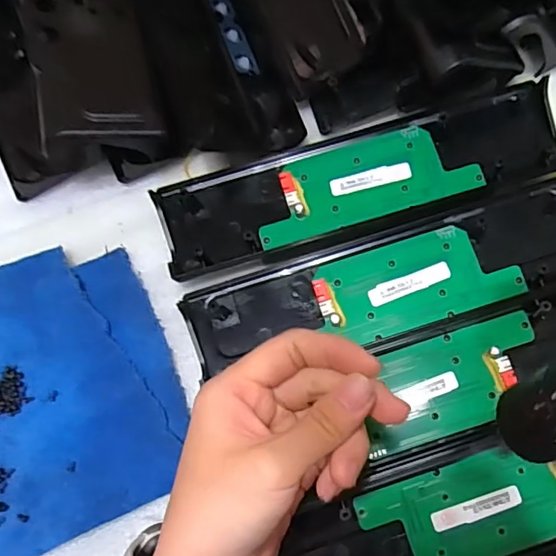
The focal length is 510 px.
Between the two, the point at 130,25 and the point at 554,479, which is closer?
the point at 554,479

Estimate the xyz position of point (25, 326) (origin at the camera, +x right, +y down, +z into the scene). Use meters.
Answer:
(-0.144, 0.033, 0.326)

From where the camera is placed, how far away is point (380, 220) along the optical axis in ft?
1.04

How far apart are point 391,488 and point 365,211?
164 mm

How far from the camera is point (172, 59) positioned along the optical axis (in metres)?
0.36

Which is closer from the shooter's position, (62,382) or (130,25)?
(62,382)

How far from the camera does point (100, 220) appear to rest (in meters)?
0.36

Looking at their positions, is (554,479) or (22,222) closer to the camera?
(554,479)

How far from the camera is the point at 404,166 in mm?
323

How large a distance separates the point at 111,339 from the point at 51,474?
8.2 centimetres

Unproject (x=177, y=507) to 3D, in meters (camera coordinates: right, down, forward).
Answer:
(-0.041, 0.095, 0.205)

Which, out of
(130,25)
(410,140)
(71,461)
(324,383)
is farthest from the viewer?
(130,25)

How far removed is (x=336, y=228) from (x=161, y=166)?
0.397 ft

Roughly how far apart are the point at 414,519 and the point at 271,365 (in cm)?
11.5

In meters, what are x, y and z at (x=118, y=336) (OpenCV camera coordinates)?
(-0.091, 0.038, 0.317)

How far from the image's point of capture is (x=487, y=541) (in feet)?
0.77

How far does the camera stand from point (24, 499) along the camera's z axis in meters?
0.29

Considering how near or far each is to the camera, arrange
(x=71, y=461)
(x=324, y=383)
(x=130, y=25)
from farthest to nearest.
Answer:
(x=130, y=25), (x=71, y=461), (x=324, y=383)

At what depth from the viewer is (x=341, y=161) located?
333mm

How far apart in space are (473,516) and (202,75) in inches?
12.11

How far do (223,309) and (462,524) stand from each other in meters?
0.18

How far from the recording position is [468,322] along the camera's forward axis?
0.919 ft

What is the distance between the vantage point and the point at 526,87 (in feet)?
1.10
